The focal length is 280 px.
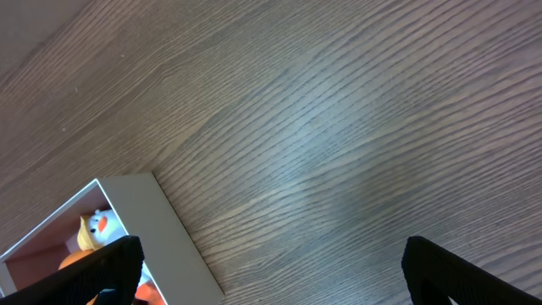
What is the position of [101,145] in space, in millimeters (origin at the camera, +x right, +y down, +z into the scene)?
(-246, -9, 401)

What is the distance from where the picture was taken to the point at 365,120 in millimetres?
310

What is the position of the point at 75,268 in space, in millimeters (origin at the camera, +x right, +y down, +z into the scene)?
(-49, 29, 69)

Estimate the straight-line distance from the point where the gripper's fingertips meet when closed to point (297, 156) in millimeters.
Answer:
238

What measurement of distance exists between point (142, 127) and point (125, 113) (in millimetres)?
35

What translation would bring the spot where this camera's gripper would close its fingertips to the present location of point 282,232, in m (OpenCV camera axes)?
(0.017, 0.063, 0.237)

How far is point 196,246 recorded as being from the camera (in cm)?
36.2

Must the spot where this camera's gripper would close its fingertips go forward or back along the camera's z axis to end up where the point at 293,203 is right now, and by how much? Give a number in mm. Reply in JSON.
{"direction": "forward", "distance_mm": 234}

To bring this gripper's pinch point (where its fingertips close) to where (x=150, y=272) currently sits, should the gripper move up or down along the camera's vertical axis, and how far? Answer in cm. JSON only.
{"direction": "down", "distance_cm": 9.2}

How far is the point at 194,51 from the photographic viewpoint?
0.364 metres

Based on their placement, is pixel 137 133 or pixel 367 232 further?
pixel 137 133

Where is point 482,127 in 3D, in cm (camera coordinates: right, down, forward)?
(22.1, -2.5, 28.1)

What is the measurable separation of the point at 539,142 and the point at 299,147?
238 mm

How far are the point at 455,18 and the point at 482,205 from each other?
19.8 centimetres

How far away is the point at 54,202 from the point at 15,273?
113 mm

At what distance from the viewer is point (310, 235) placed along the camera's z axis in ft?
1.063

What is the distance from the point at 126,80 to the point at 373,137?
343 mm

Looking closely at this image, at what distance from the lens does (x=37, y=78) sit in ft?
1.421

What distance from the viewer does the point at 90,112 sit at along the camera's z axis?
1.333 ft

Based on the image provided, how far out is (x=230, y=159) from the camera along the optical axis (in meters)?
0.350

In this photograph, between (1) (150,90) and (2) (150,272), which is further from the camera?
(1) (150,90)

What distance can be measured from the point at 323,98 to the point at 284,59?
6.9cm

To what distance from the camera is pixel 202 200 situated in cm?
35.9

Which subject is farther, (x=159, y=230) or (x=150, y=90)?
(x=150, y=90)

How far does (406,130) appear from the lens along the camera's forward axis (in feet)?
0.981
